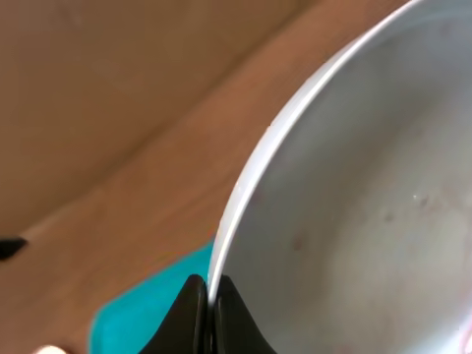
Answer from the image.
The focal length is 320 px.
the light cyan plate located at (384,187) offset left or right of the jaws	6.7cm to the right
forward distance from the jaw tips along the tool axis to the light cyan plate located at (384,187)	3.6cm
